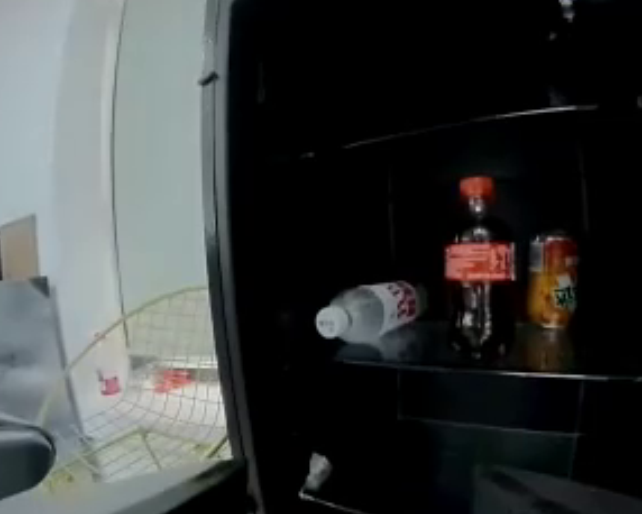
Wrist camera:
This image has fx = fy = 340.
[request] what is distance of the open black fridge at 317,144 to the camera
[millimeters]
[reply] 373
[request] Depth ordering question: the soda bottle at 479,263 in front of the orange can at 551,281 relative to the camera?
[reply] yes
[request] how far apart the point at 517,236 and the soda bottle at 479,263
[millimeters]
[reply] 208
